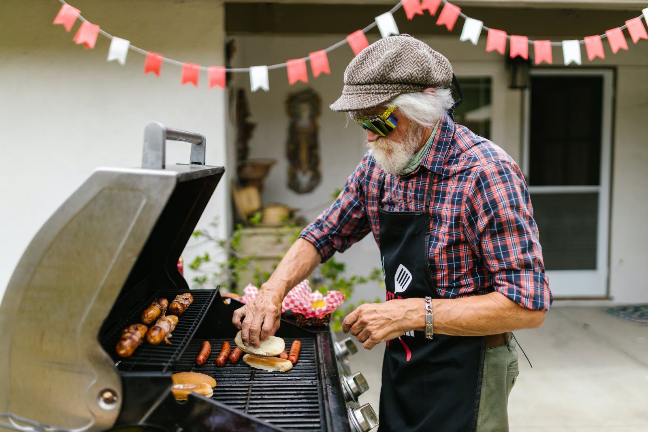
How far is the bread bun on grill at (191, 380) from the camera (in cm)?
176.2
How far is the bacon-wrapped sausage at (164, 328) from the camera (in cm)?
152.6
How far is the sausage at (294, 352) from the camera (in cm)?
203.1
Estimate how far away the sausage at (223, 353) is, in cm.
198.9
